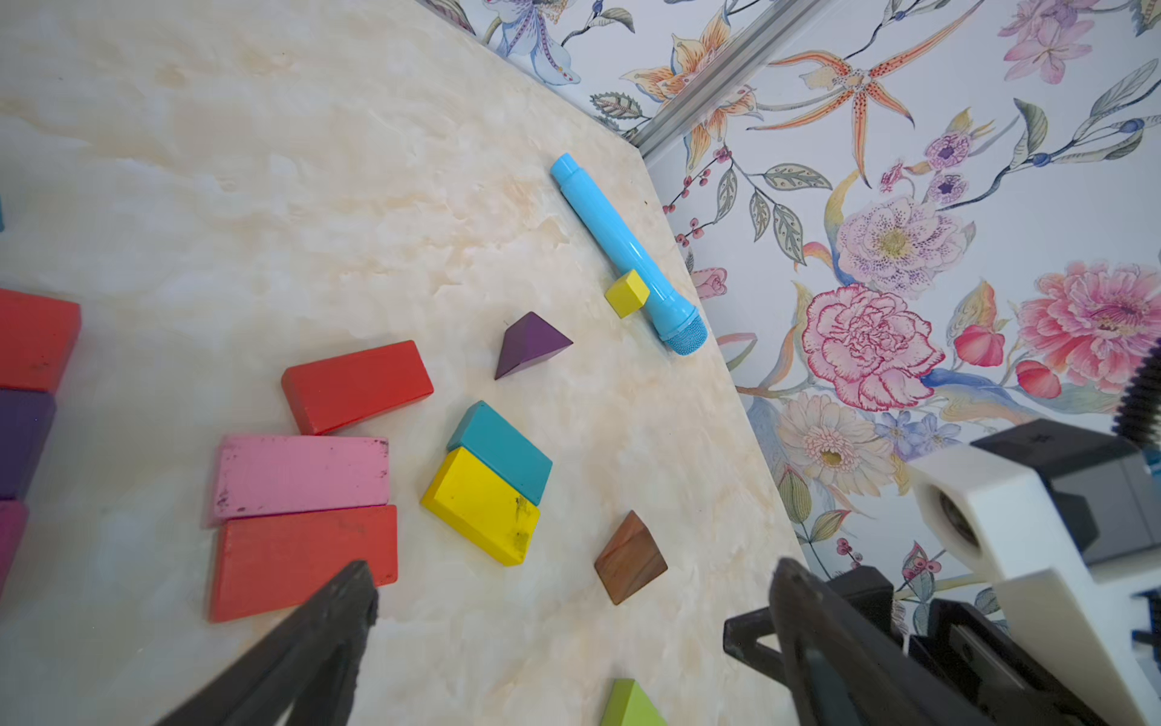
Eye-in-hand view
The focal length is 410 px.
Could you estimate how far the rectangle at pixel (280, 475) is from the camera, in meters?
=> Roughly 0.156 meters.
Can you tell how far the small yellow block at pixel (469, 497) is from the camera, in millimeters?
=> About 207 millimeters.
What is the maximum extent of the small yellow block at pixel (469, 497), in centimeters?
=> Approximately 6.2 centimeters.
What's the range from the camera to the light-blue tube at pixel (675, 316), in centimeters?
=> Its depth is about 42.4 centimeters.
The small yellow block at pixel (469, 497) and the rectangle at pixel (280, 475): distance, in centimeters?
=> That's roughly 8.2 centimeters.
